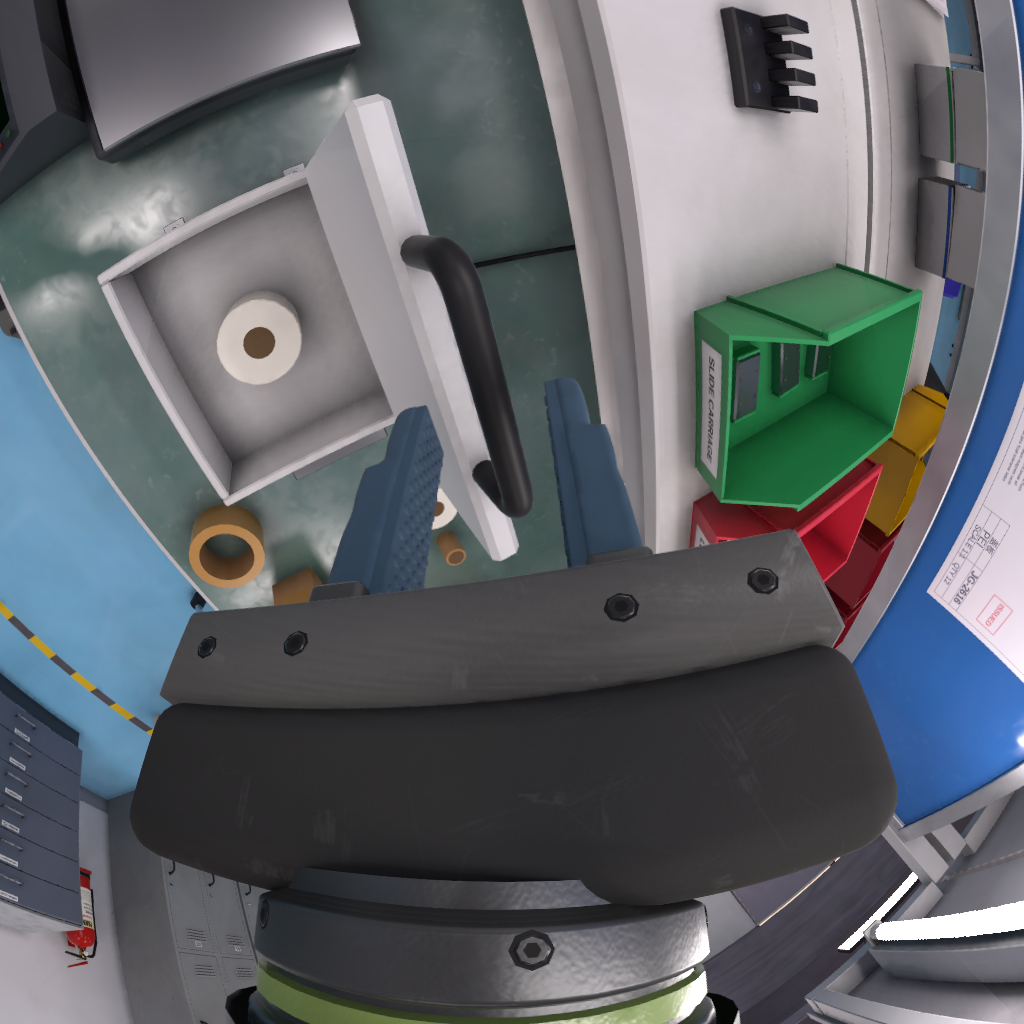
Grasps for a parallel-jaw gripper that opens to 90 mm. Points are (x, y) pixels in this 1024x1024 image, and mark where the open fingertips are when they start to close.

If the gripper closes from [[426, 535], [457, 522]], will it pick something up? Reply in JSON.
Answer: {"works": false, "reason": "misses"}

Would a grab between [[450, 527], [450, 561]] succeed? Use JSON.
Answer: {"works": true}

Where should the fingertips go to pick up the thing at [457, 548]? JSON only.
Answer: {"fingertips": [[434, 553], [463, 536]]}

